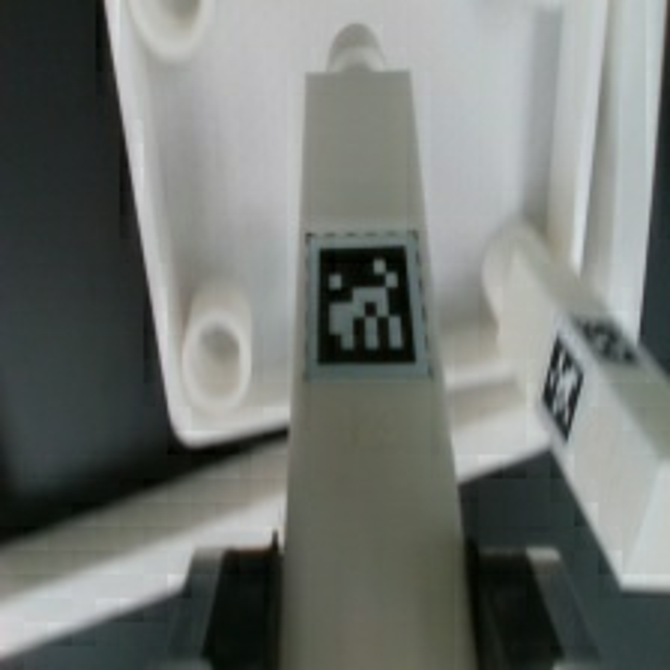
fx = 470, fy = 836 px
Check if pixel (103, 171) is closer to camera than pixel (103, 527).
yes
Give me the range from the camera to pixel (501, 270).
26.3 centimetres.
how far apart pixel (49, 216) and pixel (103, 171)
Estimated: 3.0 centimetres.
